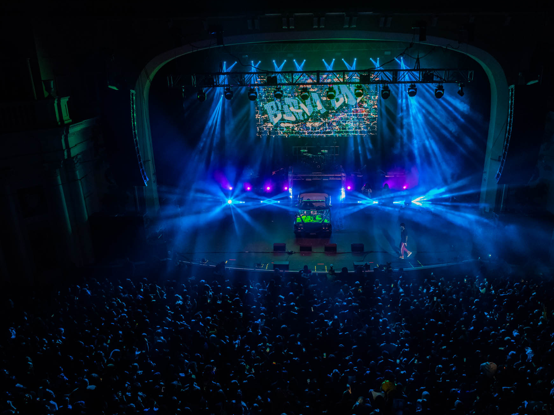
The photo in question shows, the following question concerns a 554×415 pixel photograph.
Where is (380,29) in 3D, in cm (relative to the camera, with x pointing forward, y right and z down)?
(1416, 355, -611)

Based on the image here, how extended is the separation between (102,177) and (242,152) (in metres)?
10.6

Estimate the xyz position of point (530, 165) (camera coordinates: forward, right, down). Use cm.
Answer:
(1260, 784, -131)

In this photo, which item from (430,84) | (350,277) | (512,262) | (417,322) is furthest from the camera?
(430,84)

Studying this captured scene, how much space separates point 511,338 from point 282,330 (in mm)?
4370

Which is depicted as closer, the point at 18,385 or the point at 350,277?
the point at 18,385

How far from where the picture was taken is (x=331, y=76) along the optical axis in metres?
22.3

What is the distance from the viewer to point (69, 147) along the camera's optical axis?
510 inches

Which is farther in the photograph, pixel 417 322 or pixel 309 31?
pixel 309 31

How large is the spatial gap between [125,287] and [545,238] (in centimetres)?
1259

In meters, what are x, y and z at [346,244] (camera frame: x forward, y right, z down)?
(16.64, 2.79, 1.49)

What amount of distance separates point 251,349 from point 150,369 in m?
1.81

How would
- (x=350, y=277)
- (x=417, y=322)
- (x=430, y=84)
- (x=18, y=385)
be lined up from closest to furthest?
(x=18, y=385) → (x=417, y=322) → (x=350, y=277) → (x=430, y=84)

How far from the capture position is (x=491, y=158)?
15238 mm

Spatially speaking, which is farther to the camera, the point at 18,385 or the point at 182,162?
the point at 182,162

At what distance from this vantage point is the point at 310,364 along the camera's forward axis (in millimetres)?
7166

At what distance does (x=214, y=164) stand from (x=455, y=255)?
45.7ft

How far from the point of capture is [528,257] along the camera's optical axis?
1317cm

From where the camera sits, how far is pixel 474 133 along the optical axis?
18315 millimetres

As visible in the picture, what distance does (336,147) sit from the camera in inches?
995

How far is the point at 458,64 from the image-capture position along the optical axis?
1685 centimetres

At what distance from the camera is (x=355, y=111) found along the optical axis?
23.4 metres

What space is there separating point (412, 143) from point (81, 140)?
17.4 m
